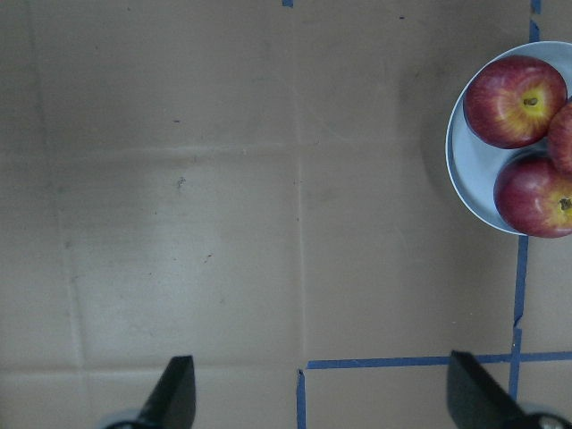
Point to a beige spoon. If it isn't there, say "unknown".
unknown
What is the depth value of the plate? No need to be exact. Write numbers in words. If it isn't there, say "unknown".
forty-one centimetres
how far away is the point at 27,248 from the camera in this shot
No need to be exact. Write numbers in words.
forty-four centimetres
What's the distance from my viewpoint to the point at 347,92? No need to be exact. Write numbers in words.
forty-one centimetres
